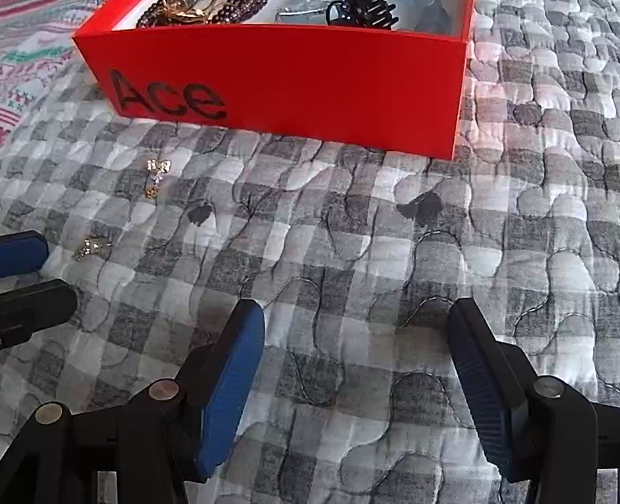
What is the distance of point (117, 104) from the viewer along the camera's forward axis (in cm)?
20.0

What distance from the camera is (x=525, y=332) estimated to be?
0.392 feet

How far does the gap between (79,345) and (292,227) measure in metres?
0.099

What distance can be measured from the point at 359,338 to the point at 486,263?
50mm

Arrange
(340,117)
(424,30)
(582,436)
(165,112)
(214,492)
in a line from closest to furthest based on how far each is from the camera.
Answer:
(582,436) < (214,492) < (424,30) < (340,117) < (165,112)

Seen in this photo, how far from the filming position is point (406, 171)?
0.157m

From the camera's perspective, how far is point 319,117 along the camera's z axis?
0.524 feet

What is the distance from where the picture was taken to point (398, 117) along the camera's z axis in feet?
0.475

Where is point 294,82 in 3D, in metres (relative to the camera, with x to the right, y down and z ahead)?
(-0.007, -0.063, 0.147)

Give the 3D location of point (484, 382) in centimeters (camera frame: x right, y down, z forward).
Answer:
(3.9, 3.1, 8.6)

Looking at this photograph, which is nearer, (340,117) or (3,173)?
(340,117)

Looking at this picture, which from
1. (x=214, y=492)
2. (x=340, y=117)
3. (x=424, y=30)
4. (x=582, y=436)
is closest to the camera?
(x=582, y=436)

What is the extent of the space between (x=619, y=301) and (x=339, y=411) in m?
0.103

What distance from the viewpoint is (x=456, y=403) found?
11.4 cm

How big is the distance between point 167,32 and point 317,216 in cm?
9.5

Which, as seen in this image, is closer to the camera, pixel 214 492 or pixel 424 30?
pixel 214 492

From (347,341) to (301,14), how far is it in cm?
12.9

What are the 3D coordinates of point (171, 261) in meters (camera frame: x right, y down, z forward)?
(-0.054, 0.005, 0.157)

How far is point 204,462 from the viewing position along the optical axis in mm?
72

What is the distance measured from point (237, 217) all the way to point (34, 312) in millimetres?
89

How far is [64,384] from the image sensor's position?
0.137 meters

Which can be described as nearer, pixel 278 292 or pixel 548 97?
pixel 278 292

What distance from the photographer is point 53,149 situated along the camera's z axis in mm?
206
